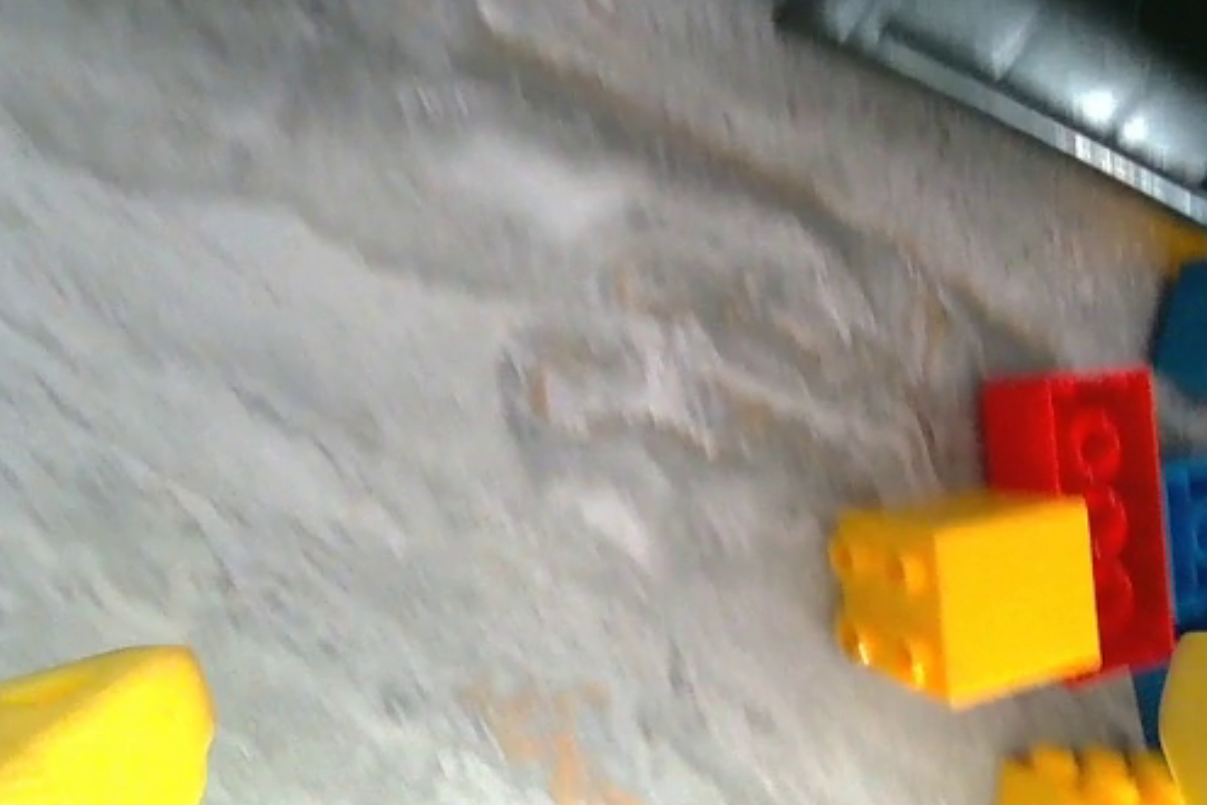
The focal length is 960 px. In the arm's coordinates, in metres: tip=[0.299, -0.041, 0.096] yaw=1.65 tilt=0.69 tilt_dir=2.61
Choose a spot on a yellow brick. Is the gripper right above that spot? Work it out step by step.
Yellow brick: pixel (972, 606)
Going straight down, the gripper lands at: (477, 576)
Offset right in the image ≈ 0.085 m
Offset up in the image ≈ -0.008 m
Image right, in the arm's axes = (cos(yaw), sin(yaw)) = (cos(1.65), sin(1.65)) = (-0.079, 0.997)
Image up, in the arm's axes = (-sin(yaw), cos(yaw)) = (-0.997, -0.079)
Move = offset right × image right + offset up × image up = 0.085 × (-0.079, 0.997) + (-0.008) × (-0.997, -0.079) = (0.001, 0.085) m
New position = tip + move = (0.299, -0.041) + (0.001, 0.085) = (0.300, 0.044) m
Distance to move = √(0.001² + 0.085²) = 0.085 m
Lined up (within 0.02 m)? 0.085 ≥ 0.02, so no
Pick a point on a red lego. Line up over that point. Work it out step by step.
Red lego: pixel (1062, 431)
Going straight down, the gripper lands at: (477, 576)
Offset right in the image ≈ 0.121 m
Offset up in the image ≈ 0.024 m
Image right, in the arm's axes = (cos(yaw), sin(yaw)) = (cos(1.65), sin(1.65)) = (-0.079, 0.997)
Image up, in the arm's axes = (-sin(yaw), cos(yaw)) = (-0.997, -0.079)
Move = offset right × image right + offset up × image up = 0.121 × (-0.079, 0.997) + 0.024 × (-0.997, -0.079) = (-0.033, 0.119) m
New position = tip + move = (0.299, -0.041) + (-0.033, 0.119) = (0.266, 0.078) m
Distance to move = √((-0.033)² + 0.119²) = 0.123 m
Already lined up (within 0.02 m)? 0.123 ≥ 0.02, so no
